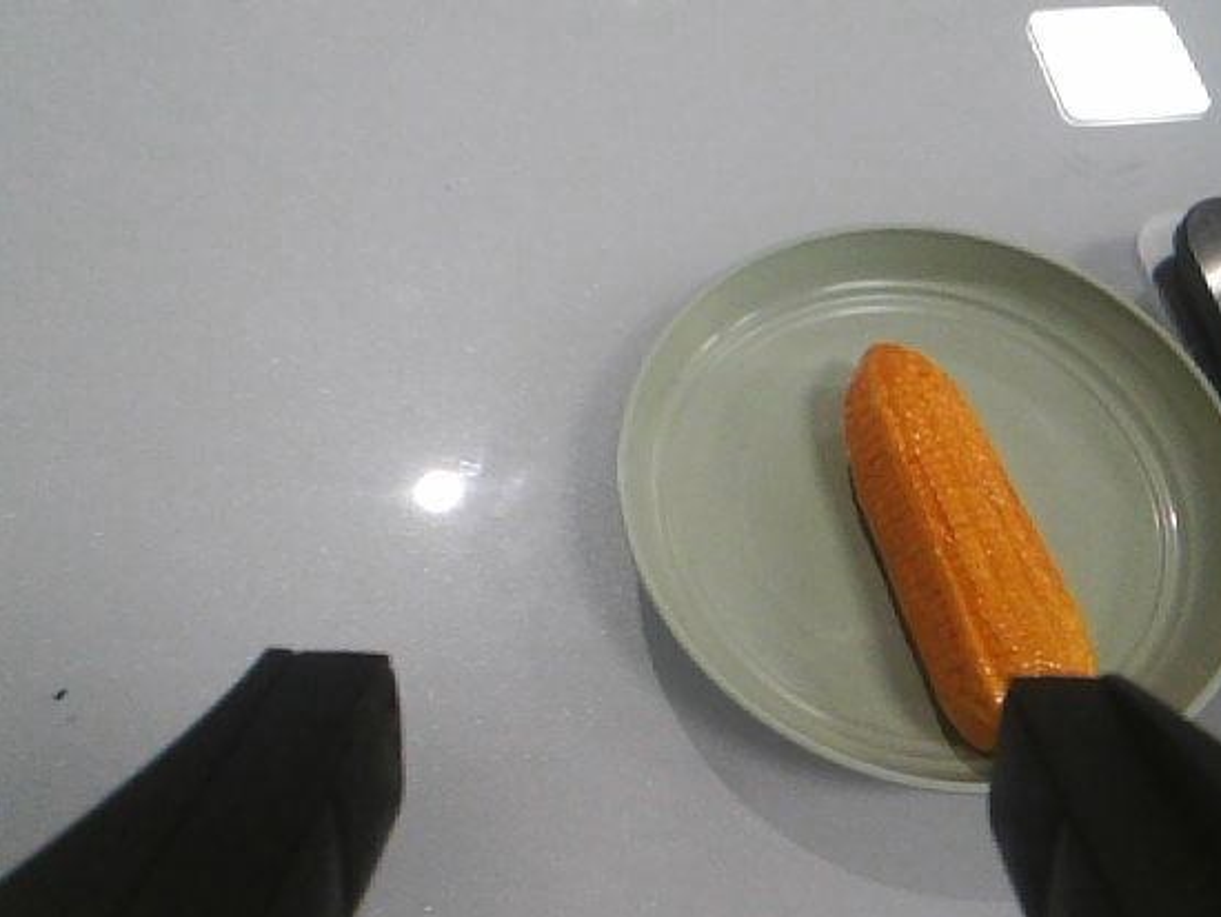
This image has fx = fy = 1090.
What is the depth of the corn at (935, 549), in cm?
31.2
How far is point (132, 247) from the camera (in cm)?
39.1
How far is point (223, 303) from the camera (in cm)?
38.2
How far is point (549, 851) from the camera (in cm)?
30.0
